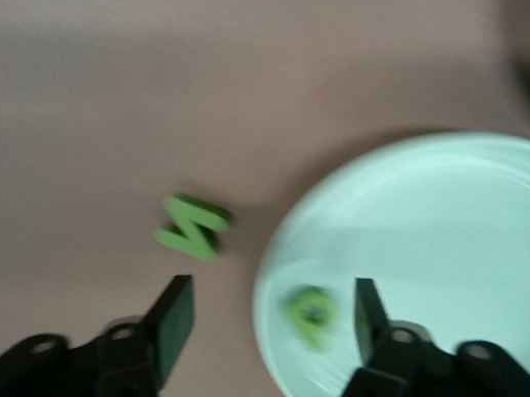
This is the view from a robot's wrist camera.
- the small green letter at (311, 316) left or right of hand: Right
- tool tip to the small green letter at (311, 316) along axis: 5.6cm
- Cam view up-or-down from the gripper's centerline for the small green letter at (311, 316): Down
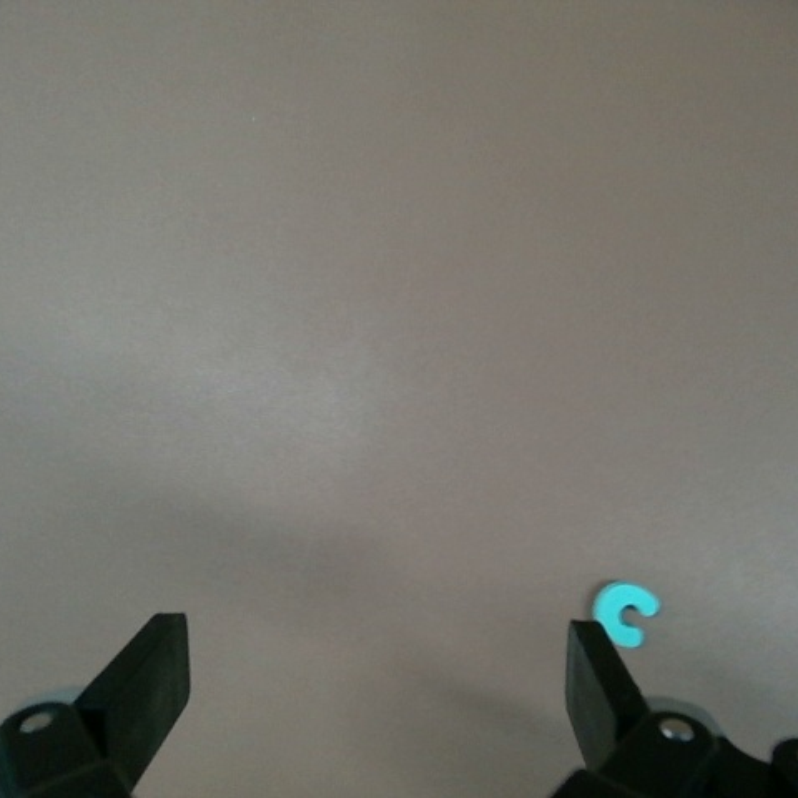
- the teal C-shaped letter at (610, 609) left or right of hand: Right
- tool tip to the teal C-shaped letter at (610, 609) along axis: 10.2cm
